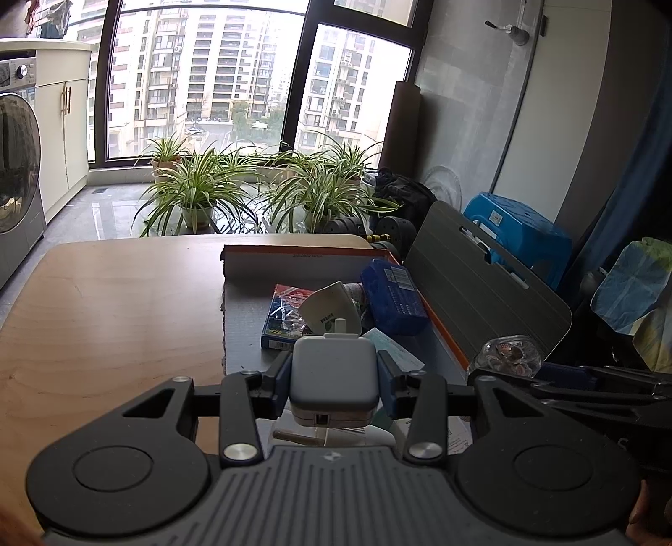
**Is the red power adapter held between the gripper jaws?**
It's white, not red.

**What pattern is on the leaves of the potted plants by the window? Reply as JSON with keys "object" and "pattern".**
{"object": "potted plant leaves", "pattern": "striped"}

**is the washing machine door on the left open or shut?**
The washing machine door is shut.

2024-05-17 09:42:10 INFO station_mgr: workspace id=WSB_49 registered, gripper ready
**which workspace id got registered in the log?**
The registered workspace id is WSB_49.

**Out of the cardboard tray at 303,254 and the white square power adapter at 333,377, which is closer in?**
The white square power adapter

